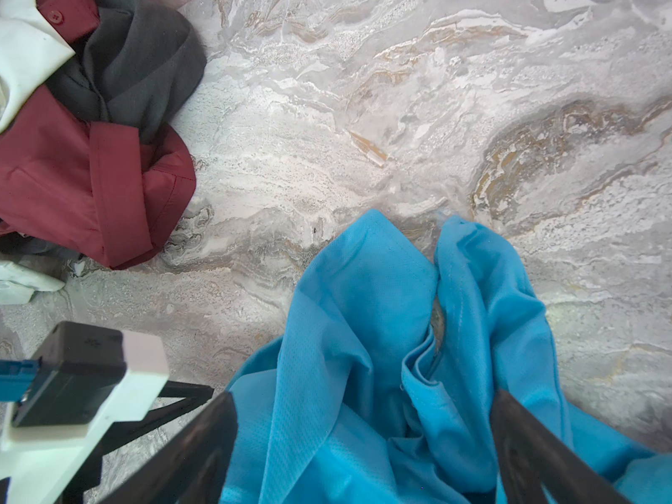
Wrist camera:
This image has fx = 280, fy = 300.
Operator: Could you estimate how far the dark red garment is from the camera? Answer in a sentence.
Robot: The dark red garment appears at a camera distance of 28.1 cm.
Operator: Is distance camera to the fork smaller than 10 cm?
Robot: I don't see any fork in this image.
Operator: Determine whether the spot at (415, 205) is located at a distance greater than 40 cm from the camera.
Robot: No.
